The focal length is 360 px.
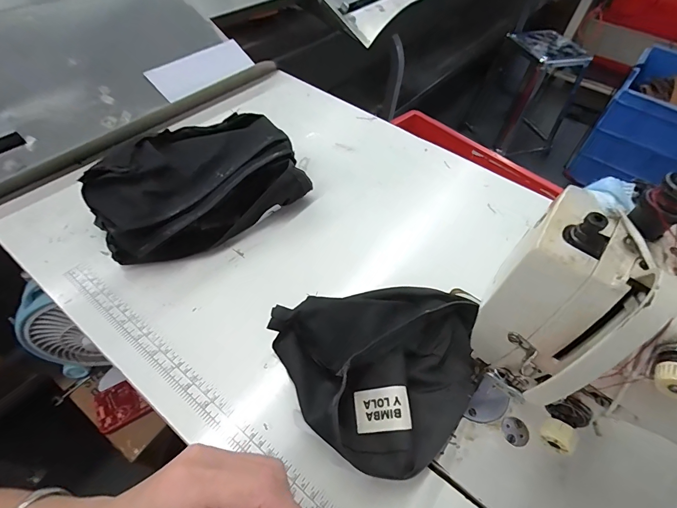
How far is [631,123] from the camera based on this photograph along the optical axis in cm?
159.3

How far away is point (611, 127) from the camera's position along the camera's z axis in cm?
165.8

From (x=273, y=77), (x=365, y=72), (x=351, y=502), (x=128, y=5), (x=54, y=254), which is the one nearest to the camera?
(x=351, y=502)

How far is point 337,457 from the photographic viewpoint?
300 millimetres

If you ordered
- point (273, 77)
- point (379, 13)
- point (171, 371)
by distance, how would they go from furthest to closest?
1. point (379, 13)
2. point (273, 77)
3. point (171, 371)

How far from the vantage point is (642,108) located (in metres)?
1.534

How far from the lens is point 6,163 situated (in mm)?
556

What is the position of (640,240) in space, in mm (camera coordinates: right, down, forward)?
(146, -7, 174)

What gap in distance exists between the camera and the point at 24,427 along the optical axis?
64.0 centimetres

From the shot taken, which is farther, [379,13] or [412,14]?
[412,14]

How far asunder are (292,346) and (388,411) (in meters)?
0.104

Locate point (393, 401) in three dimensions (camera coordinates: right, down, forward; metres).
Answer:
(0.047, 0.126, 0.308)

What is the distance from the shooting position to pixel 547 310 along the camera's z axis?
192 mm

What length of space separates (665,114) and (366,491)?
1.957m

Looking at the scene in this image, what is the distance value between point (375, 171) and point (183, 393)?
39.7cm

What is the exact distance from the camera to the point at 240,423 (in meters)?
0.318

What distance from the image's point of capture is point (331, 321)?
344 mm

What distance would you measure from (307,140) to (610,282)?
19.47 inches

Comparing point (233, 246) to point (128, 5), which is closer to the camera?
point (233, 246)

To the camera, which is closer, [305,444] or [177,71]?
[305,444]

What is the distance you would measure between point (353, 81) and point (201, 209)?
1.524 meters

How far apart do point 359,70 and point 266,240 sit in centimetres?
150.0

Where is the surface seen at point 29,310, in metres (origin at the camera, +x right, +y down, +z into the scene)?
(-0.459, 0.084, 0.535)
